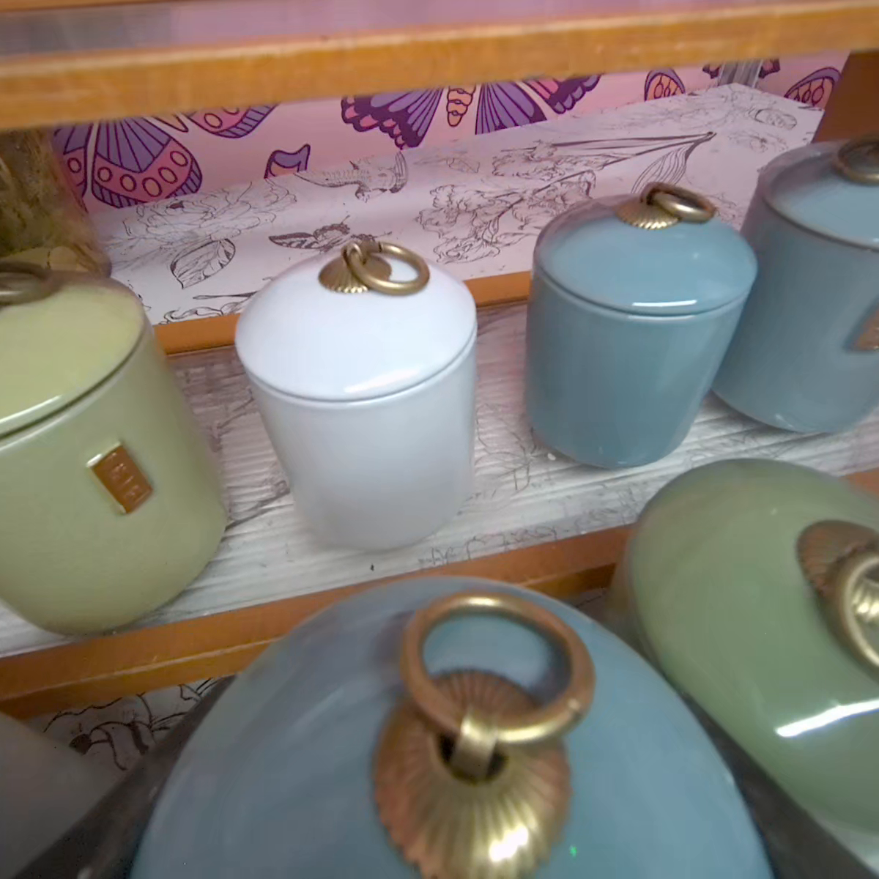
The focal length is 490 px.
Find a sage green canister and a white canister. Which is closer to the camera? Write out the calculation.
Sage green canister: pixel (822, 647), depth: about 8.9 cm
White canister: pixel (365, 412), depth: about 13.8 cm
Depths: 8.9 < 13.8
Closer: sage green canister
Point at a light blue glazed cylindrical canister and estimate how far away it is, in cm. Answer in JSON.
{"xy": [305, 761], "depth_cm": 5.9}
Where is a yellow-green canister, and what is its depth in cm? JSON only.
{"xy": [0, 455], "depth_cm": 11.5}
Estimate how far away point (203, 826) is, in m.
0.059
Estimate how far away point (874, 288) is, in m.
0.169
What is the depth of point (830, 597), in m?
0.092
